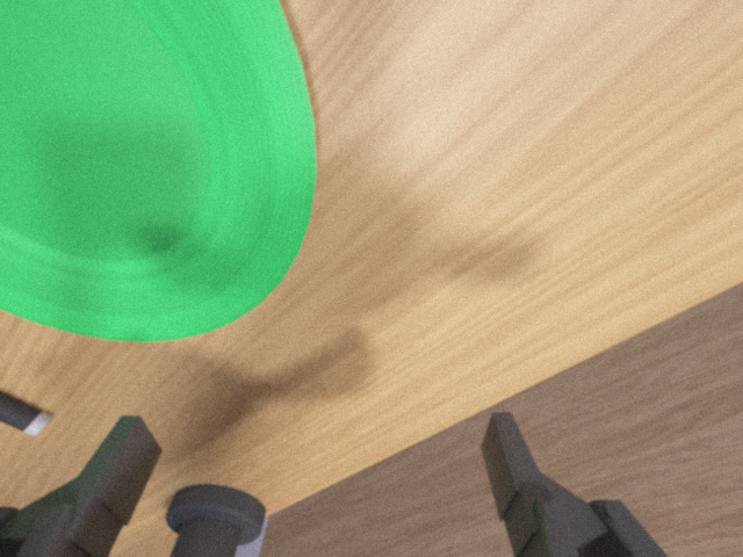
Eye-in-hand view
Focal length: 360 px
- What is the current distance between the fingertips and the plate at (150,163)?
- The straight-line distance between the gripper tips and the plate is 134 millimetres.
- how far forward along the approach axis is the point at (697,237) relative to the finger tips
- To be level with the point at (697,237), the gripper must still advance 84 millimetres.
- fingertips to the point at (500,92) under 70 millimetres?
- no
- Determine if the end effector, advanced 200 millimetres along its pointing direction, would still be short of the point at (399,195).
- no
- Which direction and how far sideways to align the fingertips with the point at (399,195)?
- The sideways correction needed to align the end effector with the point at (399,195) is 31 millimetres right.
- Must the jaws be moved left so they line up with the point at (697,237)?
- no
